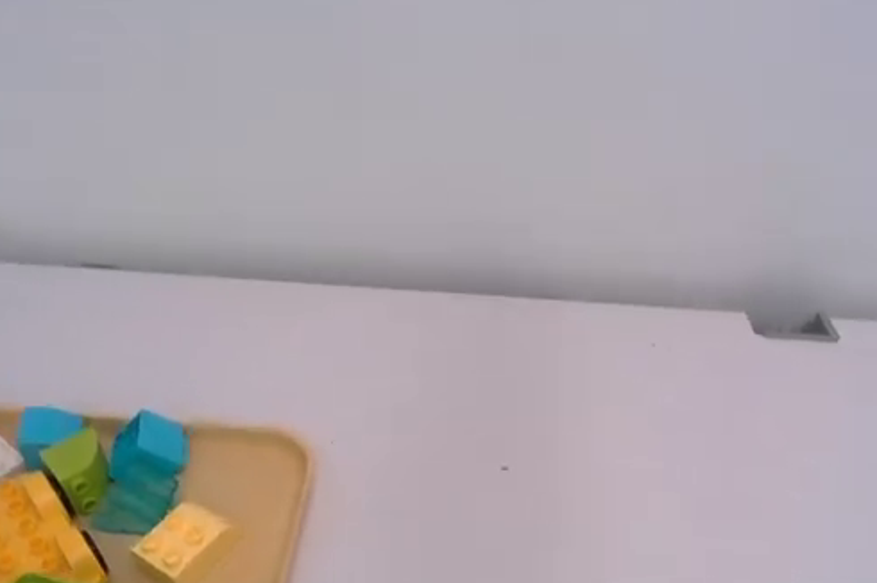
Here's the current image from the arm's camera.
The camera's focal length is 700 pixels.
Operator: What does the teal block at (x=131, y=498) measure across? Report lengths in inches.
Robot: 1.1
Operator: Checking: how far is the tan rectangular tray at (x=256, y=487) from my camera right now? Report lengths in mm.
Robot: 415
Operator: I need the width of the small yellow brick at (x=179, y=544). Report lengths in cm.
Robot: 4.3
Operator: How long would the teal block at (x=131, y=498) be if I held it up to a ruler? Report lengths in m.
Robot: 0.041
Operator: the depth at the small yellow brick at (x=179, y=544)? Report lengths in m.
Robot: 0.363
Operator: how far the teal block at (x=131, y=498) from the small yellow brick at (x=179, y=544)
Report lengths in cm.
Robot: 4.9
